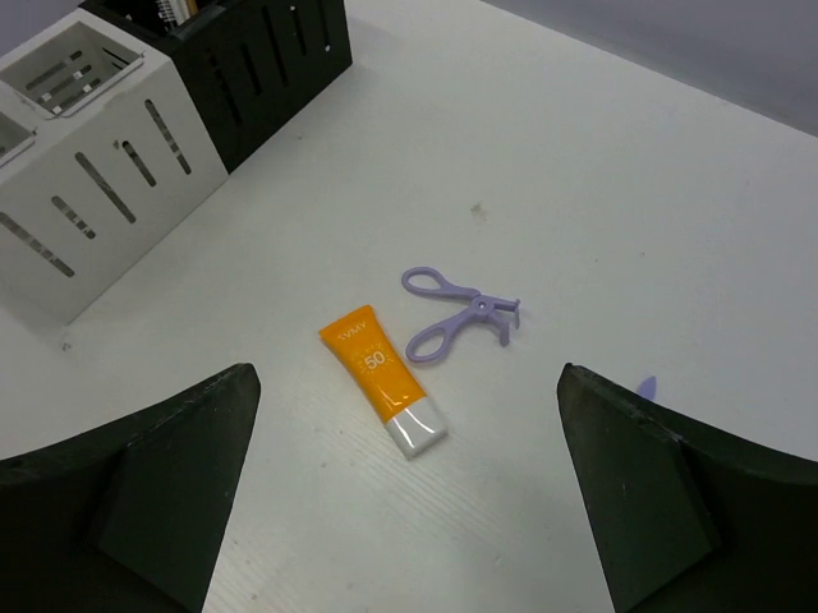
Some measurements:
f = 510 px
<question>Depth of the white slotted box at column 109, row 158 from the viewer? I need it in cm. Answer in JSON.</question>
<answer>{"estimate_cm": 36}</answer>
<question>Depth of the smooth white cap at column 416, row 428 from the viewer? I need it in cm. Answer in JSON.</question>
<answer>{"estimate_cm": 34}</answer>
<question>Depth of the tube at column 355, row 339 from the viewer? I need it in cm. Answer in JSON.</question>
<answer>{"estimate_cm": 37}</answer>
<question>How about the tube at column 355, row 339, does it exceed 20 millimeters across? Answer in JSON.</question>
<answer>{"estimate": true}</answer>
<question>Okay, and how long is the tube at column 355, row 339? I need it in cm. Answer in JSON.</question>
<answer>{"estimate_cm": 11}</answer>
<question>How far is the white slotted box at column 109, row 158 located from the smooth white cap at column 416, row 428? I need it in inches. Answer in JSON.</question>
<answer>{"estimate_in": 11}</answer>
